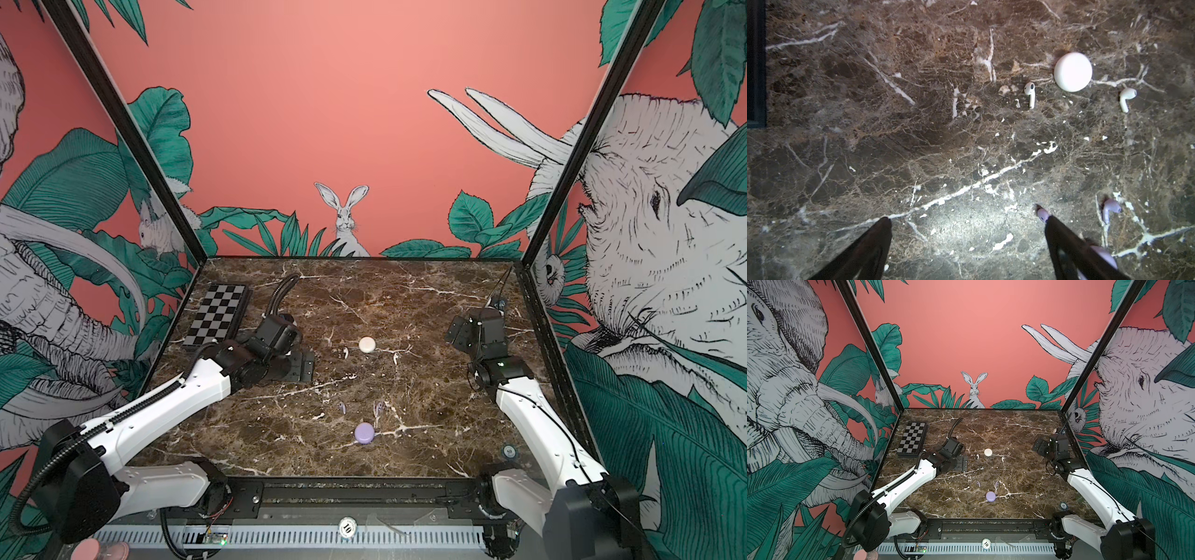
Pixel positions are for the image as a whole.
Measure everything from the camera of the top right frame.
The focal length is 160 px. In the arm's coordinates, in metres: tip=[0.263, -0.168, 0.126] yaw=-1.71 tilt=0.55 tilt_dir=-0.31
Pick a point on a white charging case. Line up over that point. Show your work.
White charging case: at (1073, 71)
Going straight down, the gripper lands at: (955, 183)
Error right in the image: about 0.157 m
Error up in the image: about 0.138 m
Image right, in the arm's axes = (cos(yaw), sin(yaw)) = (cos(-1.71), sin(-1.71)) = (-0.139, -0.990)
Image up, in the arm's axes = (-sin(yaw), cos(yaw)) = (0.990, -0.139)
Move = error right * image right + error up * image up = 0.157 * (-0.139, -0.990) + 0.138 * (0.990, -0.139) = (0.115, -0.175) m
New position = tip + move = (0.263, -0.168) + (0.115, -0.175) = (0.378, -0.343) m
Length of the move = sqrt(0.115^2 + (-0.175)^2) = 0.209 m
Lined up before the move (within 0.02 m)? 0.209 >= 0.02, so no
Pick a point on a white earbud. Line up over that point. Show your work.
White earbud: at (1029, 94)
Going straight down, the gripper lands at: (955, 183)
Error right in the image: about 0.101 m
Error up in the image: about 0.112 m
Image right, in the arm's axes = (cos(yaw), sin(yaw)) = (cos(-1.71), sin(-1.71)) = (-0.139, -0.990)
Image up, in the arm's axes = (-sin(yaw), cos(yaw)) = (0.990, -0.139)
Move = error right * image right + error up * image up = 0.101 * (-0.139, -0.990) + 0.112 * (0.990, -0.139) = (0.097, -0.116) m
New position = tip + move = (0.263, -0.168) + (0.097, -0.116) = (0.360, -0.284) m
Length of the move = sqrt(0.097^2 + (-0.116)^2) = 0.151 m
Lined up before the move (within 0.02 m)? 0.151 >= 0.02, so no
